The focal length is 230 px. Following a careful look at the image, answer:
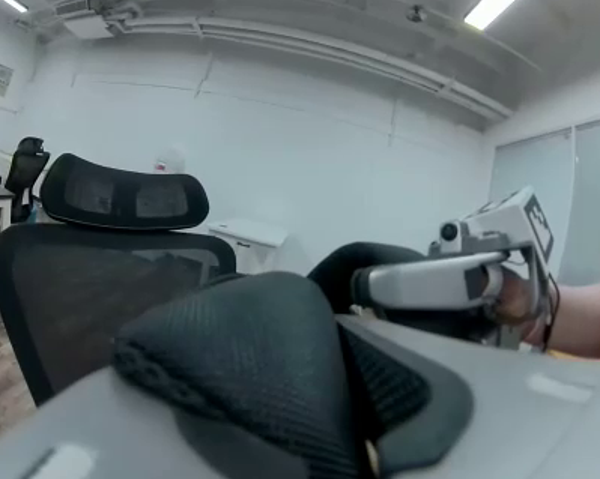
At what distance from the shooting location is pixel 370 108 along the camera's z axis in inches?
93.26

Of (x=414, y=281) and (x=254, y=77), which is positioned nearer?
(x=414, y=281)

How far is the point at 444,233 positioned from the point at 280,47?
2.751 meters

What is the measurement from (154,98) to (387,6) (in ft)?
10.179

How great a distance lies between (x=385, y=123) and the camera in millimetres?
2394

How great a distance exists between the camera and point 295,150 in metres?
2.458

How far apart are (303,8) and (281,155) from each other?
198.2 centimetres

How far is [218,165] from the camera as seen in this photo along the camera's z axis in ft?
8.192

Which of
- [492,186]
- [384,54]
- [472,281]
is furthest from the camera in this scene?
[492,186]

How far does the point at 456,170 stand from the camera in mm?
2463

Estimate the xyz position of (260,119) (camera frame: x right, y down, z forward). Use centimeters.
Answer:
(-47.8, -140.1, 240.4)

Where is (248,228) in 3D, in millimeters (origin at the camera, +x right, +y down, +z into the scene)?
(-445, -86, 1957)

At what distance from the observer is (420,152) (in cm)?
243.9

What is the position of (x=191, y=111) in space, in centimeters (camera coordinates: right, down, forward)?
(-137.8, -154.0, 239.3)

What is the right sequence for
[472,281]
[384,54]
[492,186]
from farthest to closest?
[492,186], [384,54], [472,281]

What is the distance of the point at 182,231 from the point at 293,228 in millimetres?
2087

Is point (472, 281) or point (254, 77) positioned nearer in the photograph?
point (472, 281)

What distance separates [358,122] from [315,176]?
33.70 inches

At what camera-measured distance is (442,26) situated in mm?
1562

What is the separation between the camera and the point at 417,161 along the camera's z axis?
8.058 feet

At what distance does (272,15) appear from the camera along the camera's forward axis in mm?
2022

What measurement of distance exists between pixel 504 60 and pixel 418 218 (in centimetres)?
233.3
